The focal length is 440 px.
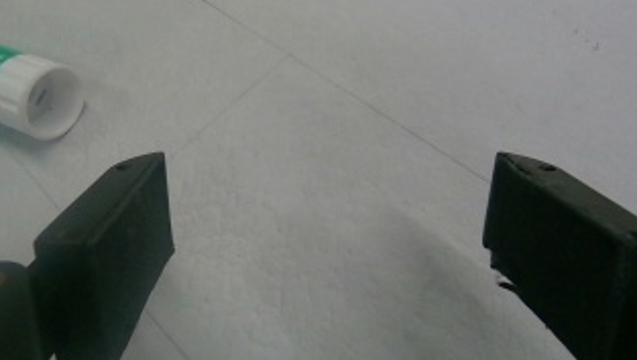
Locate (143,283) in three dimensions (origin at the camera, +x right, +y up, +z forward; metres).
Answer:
(-0.033, -0.019, 0.082)

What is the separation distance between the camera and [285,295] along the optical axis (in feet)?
0.413

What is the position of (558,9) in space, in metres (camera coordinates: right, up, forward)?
(0.094, 0.067, 0.176)

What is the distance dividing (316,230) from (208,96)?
0.207 feet

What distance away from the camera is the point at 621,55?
0.166m

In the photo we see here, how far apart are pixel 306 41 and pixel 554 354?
0.415 feet

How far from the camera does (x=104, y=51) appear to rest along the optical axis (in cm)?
16.4

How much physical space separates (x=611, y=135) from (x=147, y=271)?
149 millimetres

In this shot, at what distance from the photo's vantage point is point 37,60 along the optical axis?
0.435ft

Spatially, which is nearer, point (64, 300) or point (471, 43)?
point (64, 300)

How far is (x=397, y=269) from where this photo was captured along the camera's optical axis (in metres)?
0.130

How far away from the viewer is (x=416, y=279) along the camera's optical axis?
0.129 metres

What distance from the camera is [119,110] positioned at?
0.499ft

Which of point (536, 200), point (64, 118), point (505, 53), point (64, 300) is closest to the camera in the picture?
point (64, 300)

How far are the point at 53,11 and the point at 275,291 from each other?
5.93 inches

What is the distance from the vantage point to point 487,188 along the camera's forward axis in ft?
0.464

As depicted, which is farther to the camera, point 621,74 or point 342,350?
point 621,74

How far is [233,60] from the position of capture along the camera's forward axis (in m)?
0.162

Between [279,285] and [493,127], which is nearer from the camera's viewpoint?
[279,285]

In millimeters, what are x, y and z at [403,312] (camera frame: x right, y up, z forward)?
(23, -36, 125)

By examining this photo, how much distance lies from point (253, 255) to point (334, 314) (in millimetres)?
28

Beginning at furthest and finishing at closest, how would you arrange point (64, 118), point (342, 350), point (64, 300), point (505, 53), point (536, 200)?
1. point (505, 53)
2. point (64, 118)
3. point (342, 350)
4. point (536, 200)
5. point (64, 300)

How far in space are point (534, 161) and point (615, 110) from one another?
0.088m
